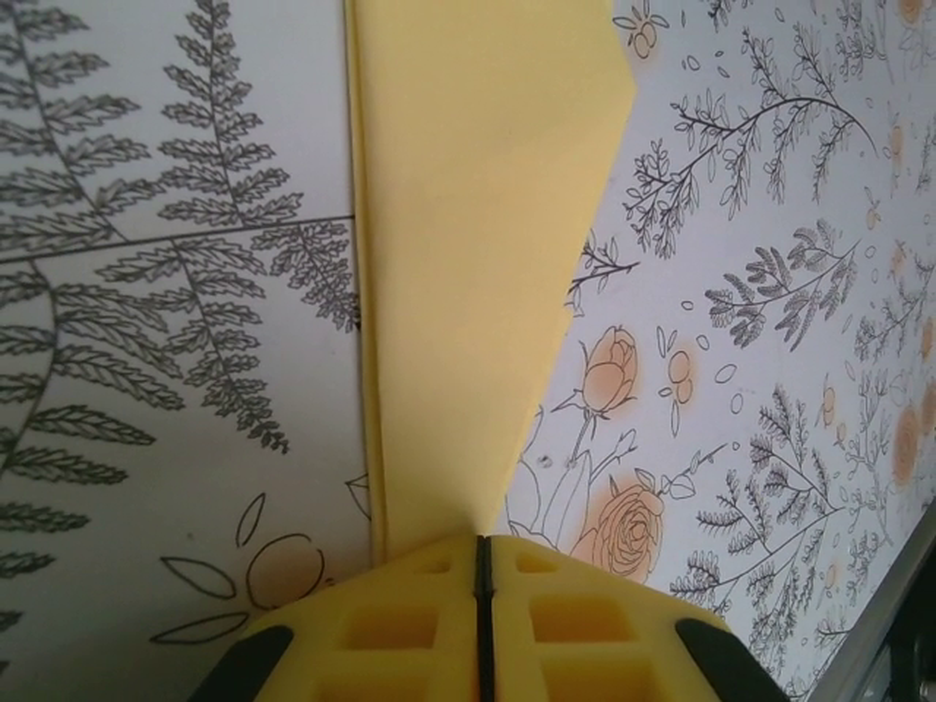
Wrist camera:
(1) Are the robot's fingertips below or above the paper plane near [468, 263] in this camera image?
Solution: below
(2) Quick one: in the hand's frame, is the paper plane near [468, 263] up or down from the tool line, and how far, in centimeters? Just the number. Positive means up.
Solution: 4.5
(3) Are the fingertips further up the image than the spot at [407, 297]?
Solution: no
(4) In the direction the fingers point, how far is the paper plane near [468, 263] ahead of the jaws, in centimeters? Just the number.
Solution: 1.9
